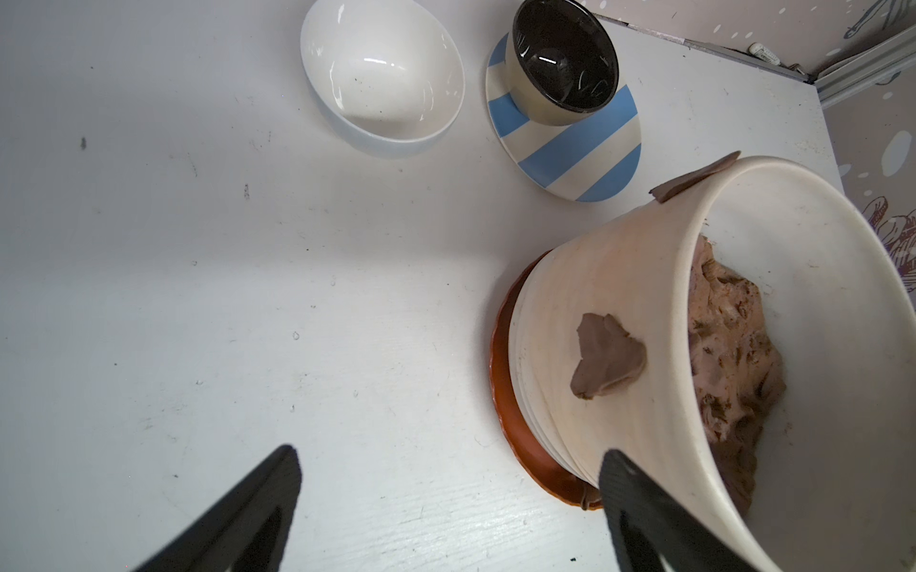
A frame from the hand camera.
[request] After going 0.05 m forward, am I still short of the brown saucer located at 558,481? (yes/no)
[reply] Yes
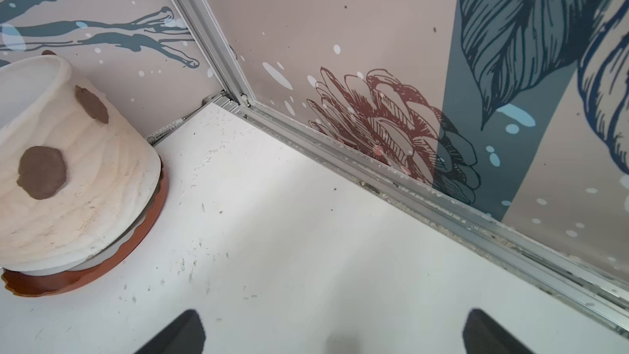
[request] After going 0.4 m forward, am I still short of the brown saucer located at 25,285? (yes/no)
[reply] No
